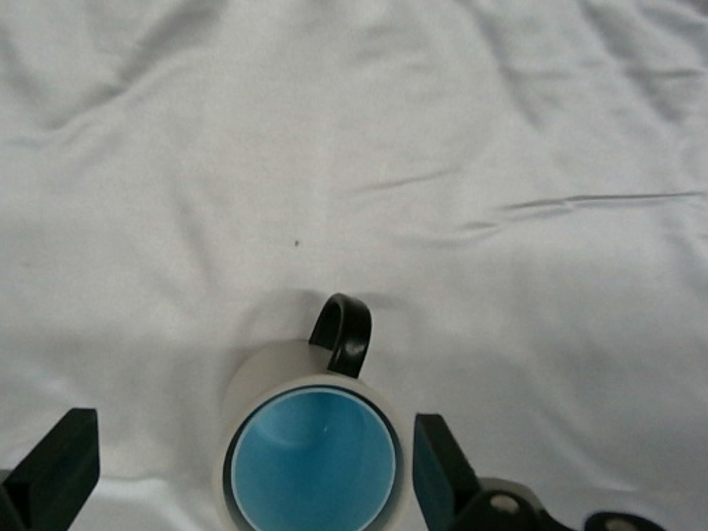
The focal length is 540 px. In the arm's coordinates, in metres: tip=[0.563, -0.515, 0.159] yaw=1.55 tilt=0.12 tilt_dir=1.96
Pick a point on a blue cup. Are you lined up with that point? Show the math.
Blue cup: pixel (313, 472)
Going straight down, the gripper lands at: (244, 328)
Error right in the image ≈ 0.036 m
Error up in the image ≈ -0.074 m
Image right, in the arm's axes = (cos(yaw), sin(yaw)) = (cos(1.55), sin(1.55)) = (0.021, 1.000)
Image up, in the arm's axes = (-sin(yaw), cos(yaw)) = (-1.000, 0.021)
Move = error right × image right + error up × image up = 0.036 × (0.021, 1.000) + (-0.074) × (-1.000, 0.021) = (0.075, 0.034) m
Target = tip + move = (0.563, -0.515) + (0.075, 0.034) = (0.638, -0.481) m
Length of the move = √(0.075² + 0.034²) = 0.082 m
Lined up (within 0.02 m)? 0.082 ≥ 0.02, so no
